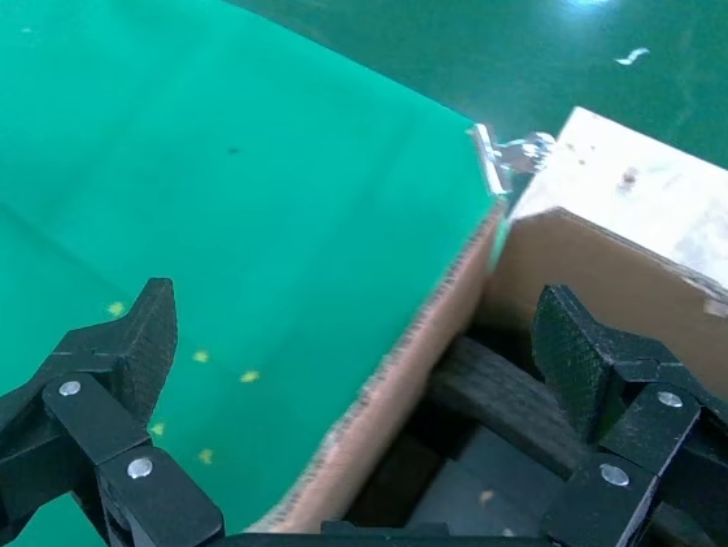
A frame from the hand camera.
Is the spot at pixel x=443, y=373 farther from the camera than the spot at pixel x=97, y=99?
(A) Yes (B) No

B

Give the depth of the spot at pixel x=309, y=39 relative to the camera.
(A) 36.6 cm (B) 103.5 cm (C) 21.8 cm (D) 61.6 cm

D

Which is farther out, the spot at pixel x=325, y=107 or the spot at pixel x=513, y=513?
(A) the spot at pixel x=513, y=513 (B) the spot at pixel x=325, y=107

B

